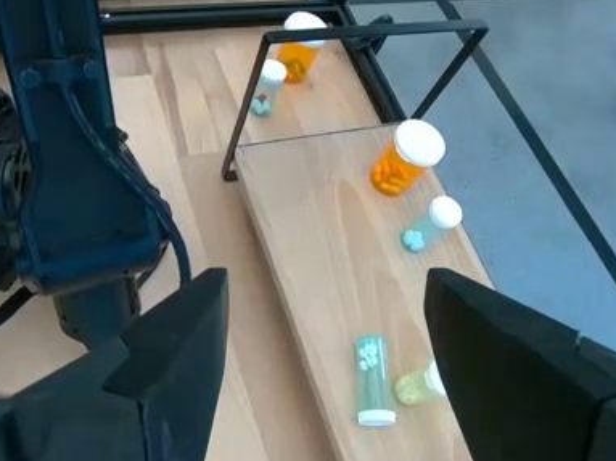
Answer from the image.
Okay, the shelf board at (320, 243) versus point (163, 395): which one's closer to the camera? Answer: point (163, 395)
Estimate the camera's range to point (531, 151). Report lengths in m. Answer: 1.971
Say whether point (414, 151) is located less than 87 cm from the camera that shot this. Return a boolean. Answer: True
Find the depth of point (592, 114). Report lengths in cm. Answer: 218.2
